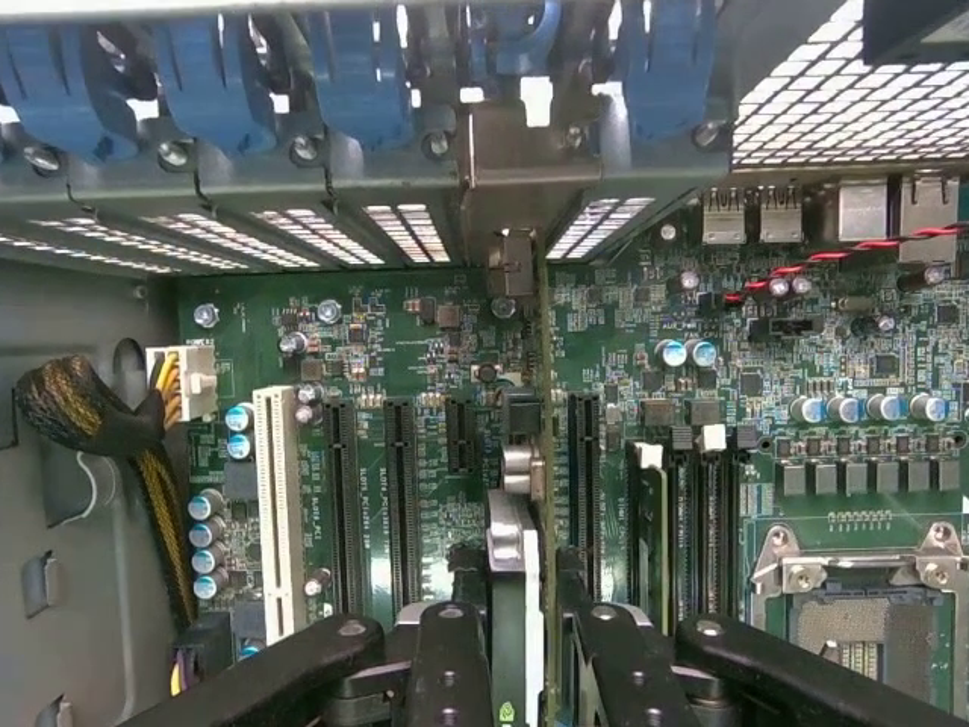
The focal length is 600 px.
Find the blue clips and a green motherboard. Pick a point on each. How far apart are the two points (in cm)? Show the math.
Blue clips: at (356, 74), depth: about 7.5 cm
Green motherboard: at (377, 326), depth: about 20.1 cm
Offset in the image plane: about 3.0 cm
Depth offset = 20.1 - 7.5 = 12.6 cm
Straight-line distance = sqrt(offset in the image plane^2 + depth offset^2) = sqrt(3.0^2 + 12.6^2) = 13.0 cm
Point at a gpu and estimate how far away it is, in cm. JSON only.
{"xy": [515, 559], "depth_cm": 13.3}
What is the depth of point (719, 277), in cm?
19.8
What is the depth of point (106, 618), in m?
0.171
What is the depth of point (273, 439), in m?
0.191
